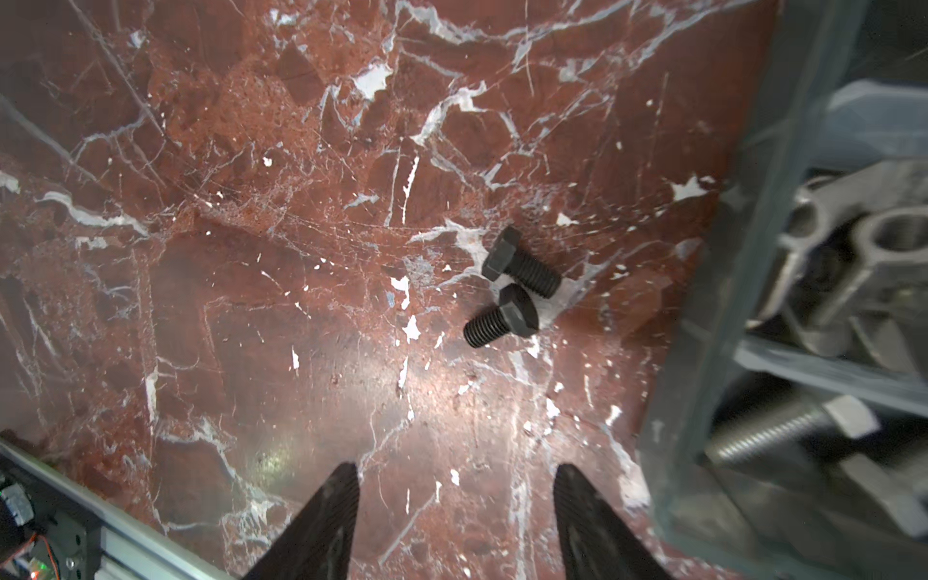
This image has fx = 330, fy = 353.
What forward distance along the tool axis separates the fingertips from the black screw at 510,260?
The black screw at 510,260 is 6.8cm ahead.
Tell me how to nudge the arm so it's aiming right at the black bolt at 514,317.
Jog 2.5cm right and 1.5cm up.
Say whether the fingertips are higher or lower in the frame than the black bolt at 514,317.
In the frame, the fingertips appear lower than the black bolt at 514,317.
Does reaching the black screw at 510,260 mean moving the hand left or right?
right
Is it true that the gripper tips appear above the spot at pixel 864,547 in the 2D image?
Yes.
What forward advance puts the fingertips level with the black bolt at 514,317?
6.0cm more.
